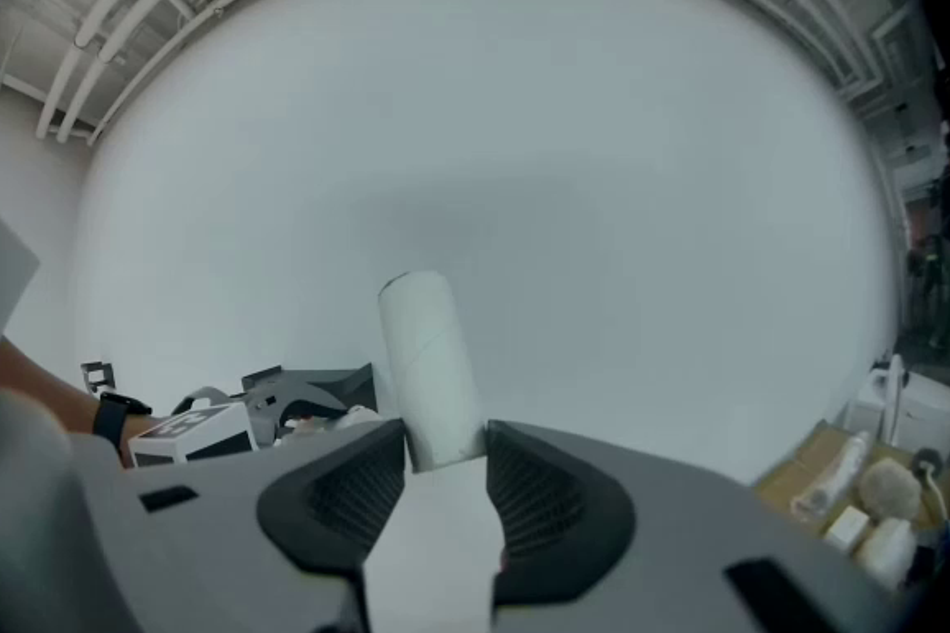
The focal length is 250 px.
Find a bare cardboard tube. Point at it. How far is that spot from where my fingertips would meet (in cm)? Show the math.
Where the fingertips would meet: pixel (429, 414), depth ≈ 10.7 cm
Bare cardboard tube: pixel (426, 360), depth ≈ 11.3 cm
Forward = object depth - fingertip depth = 11.3 - 10.7 = 0.6 cm
Right of the fingertips ≈ -0.1 cm
Down from the fingertips ≈ -2.4 cm
Straight-line distance = sqrt(forward^2 + right^2 + down^2) = sqrt(0.6^2 + (-0.1)^2 + (-2.4)^2) = 2.5 cm
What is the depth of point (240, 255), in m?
0.37
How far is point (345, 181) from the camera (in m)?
0.36
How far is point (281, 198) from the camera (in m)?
0.37
